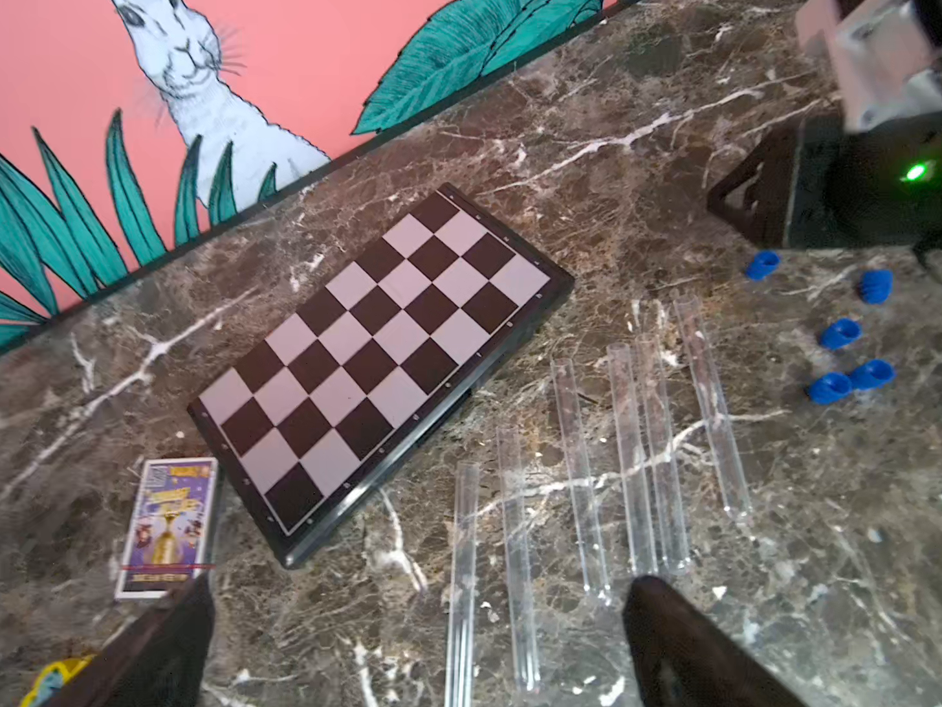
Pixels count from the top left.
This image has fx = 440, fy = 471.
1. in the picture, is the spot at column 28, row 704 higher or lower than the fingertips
Lower.
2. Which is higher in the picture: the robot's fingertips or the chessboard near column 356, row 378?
The chessboard near column 356, row 378.
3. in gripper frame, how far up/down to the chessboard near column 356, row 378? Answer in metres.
0.077 metres down.
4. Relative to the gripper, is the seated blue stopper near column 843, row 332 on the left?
No.
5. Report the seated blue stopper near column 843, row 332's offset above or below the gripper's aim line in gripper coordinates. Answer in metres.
0.038 metres down.
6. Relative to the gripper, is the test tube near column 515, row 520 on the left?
No.
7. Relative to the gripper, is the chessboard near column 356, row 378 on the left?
Yes.
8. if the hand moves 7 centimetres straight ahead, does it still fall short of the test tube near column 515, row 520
Yes.
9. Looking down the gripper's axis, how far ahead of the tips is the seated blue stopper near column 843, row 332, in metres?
Approximately 0.210 metres.
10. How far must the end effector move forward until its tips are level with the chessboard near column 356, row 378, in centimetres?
Approximately 21.9 centimetres.
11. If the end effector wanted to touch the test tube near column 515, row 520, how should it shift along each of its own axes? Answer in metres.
0.070 metres right; 0.144 metres down; 0.153 metres forward.
